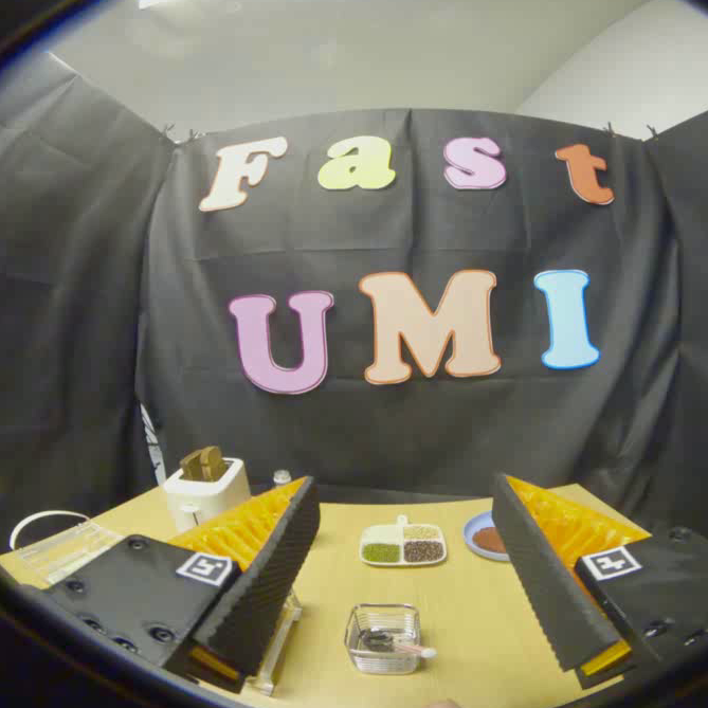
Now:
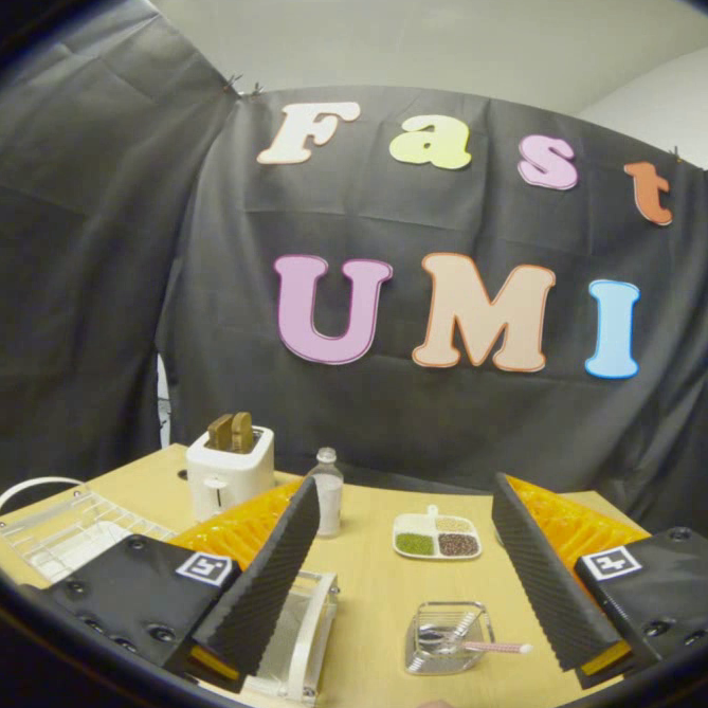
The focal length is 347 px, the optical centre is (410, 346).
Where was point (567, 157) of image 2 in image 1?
[494, 154]
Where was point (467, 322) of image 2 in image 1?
[412, 336]
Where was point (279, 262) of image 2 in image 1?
[233, 305]
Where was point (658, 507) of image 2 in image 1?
[656, 490]
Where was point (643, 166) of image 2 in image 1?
[576, 149]
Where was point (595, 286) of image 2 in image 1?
[540, 278]
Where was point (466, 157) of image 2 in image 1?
[391, 174]
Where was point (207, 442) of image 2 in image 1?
[182, 475]
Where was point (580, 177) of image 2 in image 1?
[509, 172]
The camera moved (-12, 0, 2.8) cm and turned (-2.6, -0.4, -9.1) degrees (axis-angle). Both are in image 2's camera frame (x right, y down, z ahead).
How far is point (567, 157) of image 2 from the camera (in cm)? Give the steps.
In image 1: (494, 154)
Lens distortion: too large to triangulate
Depth by eye ~ 86.1 cm
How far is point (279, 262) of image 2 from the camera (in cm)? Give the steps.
In image 1: (233, 305)
Lens distortion: too large to triangulate
Depth by eye ~ 87.0 cm
